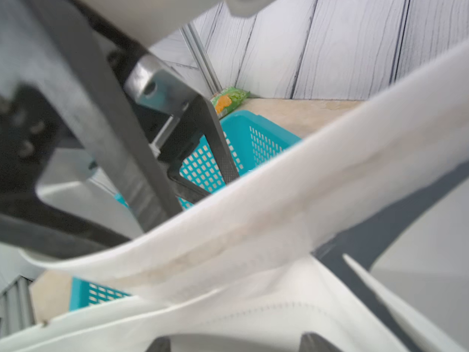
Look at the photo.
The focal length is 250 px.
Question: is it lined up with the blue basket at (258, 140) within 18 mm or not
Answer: nope

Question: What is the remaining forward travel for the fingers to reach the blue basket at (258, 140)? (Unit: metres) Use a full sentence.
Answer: The axial distance from the jaws to the blue basket at (258, 140) is 0.293 m.

